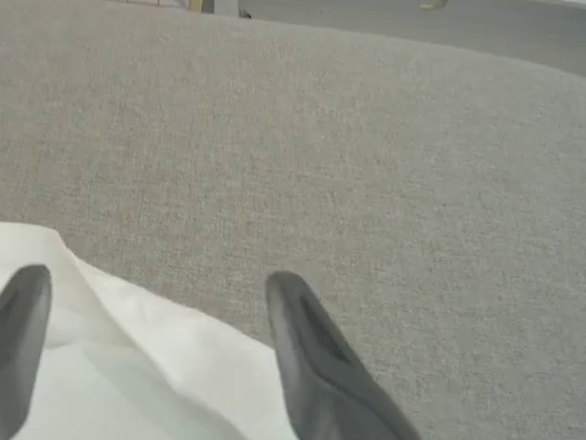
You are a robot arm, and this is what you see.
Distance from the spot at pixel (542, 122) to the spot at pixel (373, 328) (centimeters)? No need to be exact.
20
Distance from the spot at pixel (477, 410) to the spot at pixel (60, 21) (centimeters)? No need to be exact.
29
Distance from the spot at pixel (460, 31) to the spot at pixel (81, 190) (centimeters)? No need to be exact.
108
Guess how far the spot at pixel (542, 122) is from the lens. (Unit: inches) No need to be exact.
14
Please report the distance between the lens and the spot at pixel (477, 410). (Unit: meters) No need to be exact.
0.23
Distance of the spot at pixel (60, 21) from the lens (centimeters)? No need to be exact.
31
